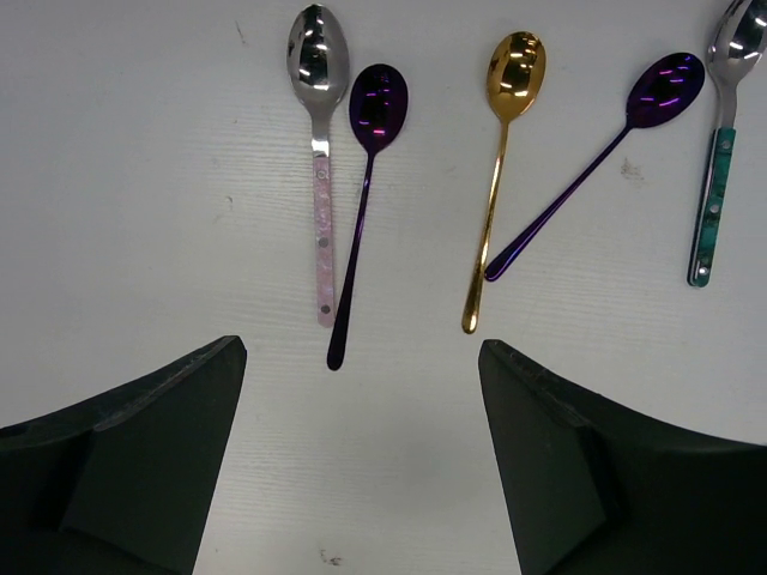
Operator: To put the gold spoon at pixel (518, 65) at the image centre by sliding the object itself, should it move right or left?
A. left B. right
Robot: A.
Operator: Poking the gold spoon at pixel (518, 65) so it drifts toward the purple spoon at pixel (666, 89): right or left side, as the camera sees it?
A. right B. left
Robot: B.
